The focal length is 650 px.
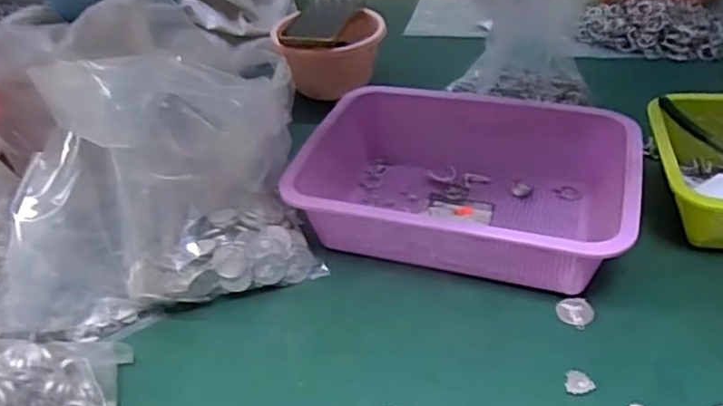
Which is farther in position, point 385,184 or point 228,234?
point 385,184

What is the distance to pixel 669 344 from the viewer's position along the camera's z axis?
20.36 inches

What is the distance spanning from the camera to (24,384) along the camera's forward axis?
1.553ft

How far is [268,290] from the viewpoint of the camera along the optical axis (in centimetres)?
59.7

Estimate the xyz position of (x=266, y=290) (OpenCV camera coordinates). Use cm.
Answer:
(-8.7, 8.0, 59.6)

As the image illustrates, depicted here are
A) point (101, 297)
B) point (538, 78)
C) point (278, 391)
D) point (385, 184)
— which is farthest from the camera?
point (538, 78)

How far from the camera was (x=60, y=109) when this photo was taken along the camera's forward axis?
1.607ft

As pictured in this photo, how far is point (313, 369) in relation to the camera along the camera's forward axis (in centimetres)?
52.7

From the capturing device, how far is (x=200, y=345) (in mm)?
551

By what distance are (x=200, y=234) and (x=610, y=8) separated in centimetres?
74.4

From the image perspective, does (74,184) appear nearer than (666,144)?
Yes

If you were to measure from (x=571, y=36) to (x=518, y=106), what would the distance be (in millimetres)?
353

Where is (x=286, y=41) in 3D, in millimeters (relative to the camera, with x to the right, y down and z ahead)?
(-94, -202, 807)

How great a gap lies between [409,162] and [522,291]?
22.2 cm

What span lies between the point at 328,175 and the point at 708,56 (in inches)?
23.06

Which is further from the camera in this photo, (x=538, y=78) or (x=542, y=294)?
(x=538, y=78)

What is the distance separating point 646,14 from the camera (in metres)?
0.943

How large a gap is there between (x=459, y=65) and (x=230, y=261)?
0.459 m

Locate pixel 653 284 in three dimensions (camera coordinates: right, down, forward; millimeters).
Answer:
(249, 69, 569)

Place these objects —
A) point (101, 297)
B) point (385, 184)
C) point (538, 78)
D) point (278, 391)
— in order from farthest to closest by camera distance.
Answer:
point (538, 78), point (385, 184), point (101, 297), point (278, 391)

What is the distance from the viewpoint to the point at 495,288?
1.916ft

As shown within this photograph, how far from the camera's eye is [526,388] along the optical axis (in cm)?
49.7

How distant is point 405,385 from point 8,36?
67.0 centimetres
